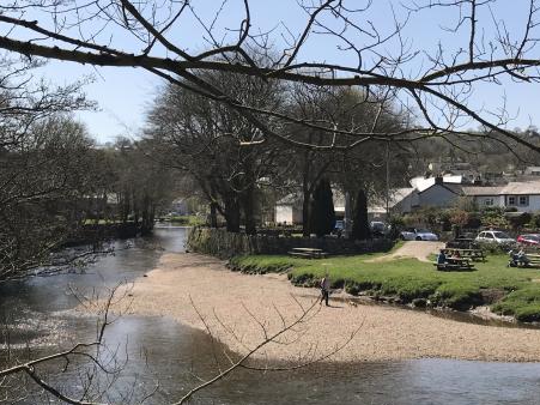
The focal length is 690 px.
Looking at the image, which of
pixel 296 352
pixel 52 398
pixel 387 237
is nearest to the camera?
pixel 52 398

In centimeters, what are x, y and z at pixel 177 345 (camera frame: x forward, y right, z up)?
(2036, -276, -429)

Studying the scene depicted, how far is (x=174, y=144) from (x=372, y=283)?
19.2m

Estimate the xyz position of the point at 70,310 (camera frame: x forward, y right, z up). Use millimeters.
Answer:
(26262, -7790, -4222)

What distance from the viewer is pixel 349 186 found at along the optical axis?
167 feet

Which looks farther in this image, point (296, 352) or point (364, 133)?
point (296, 352)

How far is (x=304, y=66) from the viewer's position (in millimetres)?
2467

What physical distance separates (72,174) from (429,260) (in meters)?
31.2

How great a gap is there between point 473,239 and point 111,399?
128ft

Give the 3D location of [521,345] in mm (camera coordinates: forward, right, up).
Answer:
(20567, 7360, -4205)

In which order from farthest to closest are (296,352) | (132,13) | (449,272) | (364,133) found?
(449,272) → (296,352) → (364,133) → (132,13)

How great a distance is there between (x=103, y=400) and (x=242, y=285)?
73.5 ft

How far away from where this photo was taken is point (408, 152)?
4093 millimetres

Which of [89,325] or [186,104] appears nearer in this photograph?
[89,325]

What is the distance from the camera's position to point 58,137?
12.9 meters

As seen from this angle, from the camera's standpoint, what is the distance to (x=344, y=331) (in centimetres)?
2265

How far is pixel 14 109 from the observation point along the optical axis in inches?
223

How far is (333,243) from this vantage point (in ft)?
154

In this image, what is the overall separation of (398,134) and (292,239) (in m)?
45.3

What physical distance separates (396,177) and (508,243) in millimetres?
14125

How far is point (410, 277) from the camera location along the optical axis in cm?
3154

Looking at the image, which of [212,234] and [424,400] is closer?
[424,400]

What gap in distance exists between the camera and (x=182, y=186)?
2334 inches
